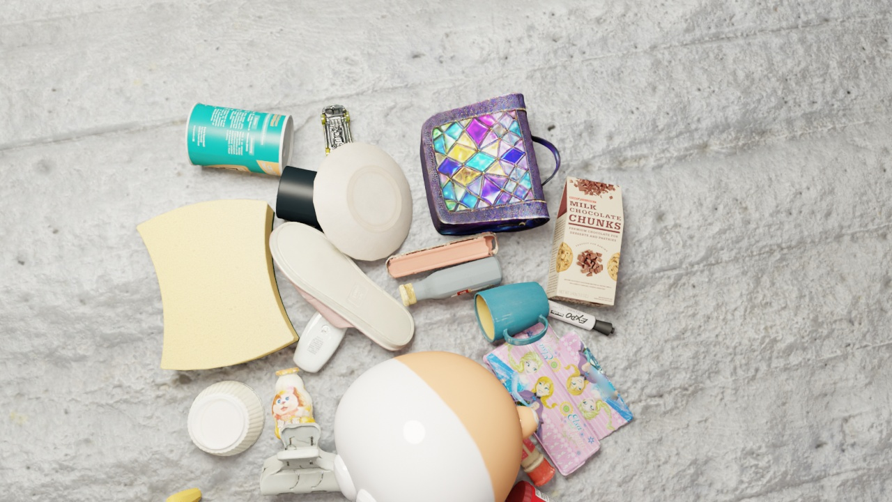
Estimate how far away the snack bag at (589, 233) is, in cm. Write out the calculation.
Edge pixels: (597, 181), (581, 303)
True size ≈ 20.6 cm
Size in pixels = √((597 − 581)² + (303 − 181)²) = 123 px
Focal length ≈ 640 px
Depth = focal length × true size ÷ size in pixels = 640 × 20.6 ÷ 123 = 107.2 cm
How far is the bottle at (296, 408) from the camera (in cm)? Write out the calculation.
Edge pixels: (296, 368), (280, 439)
True size ≈ 11.1 cm
Size in pixels = √((296 − 280)² + (439 − 368)²) = 73 px
Depth = focal length × true size ÷ size in pixels = 640 × 11.1 ÷ 73 = 97.3 cm
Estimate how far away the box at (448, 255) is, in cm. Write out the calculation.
Edge pixels: (387, 270), (498, 242)
True size ≈ 18.4 cm
Size in pixels = √((498 − 387)² + (270 − 242)²) = 114 px
Depth = focal length × true size ÷ size in pixels = 640 × 18.4 ÷ 114 = 103.3 cm
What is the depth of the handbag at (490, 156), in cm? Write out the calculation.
Edge pixels: (510, 93), (509, 231)
True size ≈ 22.3 cm
Size in pixels = √((510 − 509)² + (231 − 93)²) = 138 px
Depth = focal length × true size ÷ size in pixels = 640 × 22.3 ÷ 138 = 103.4 cm
